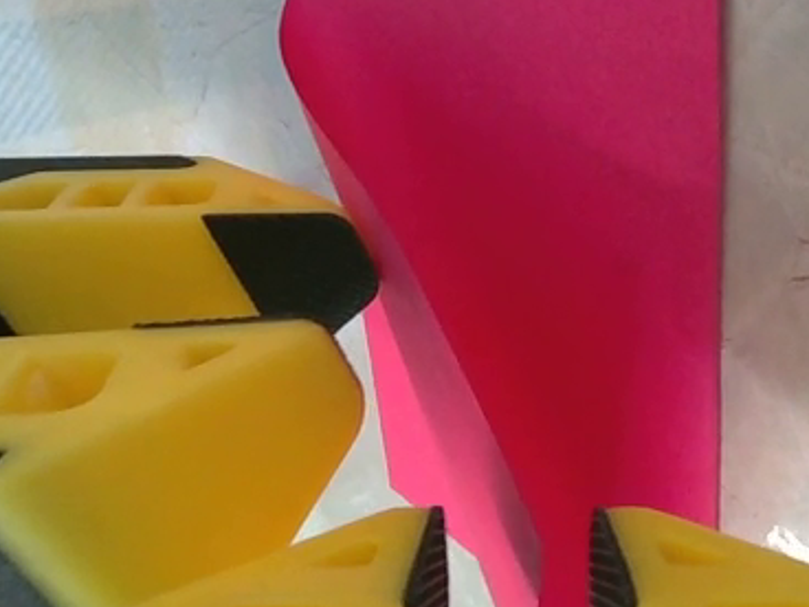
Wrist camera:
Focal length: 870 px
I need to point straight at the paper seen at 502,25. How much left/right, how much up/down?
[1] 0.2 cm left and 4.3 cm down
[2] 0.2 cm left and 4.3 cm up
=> [2]
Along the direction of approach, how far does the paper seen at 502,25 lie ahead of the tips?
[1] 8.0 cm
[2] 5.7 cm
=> [2]
